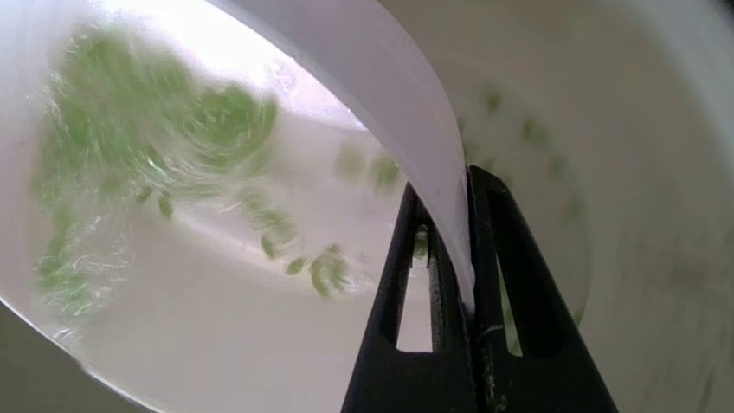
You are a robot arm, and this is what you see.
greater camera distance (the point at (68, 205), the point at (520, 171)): point at (520, 171)
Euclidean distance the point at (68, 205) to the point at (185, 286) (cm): 3.7
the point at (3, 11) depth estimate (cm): 11.4
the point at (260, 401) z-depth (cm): 14.9
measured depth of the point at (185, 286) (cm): 16.2
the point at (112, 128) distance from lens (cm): 14.7
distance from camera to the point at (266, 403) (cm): 14.9
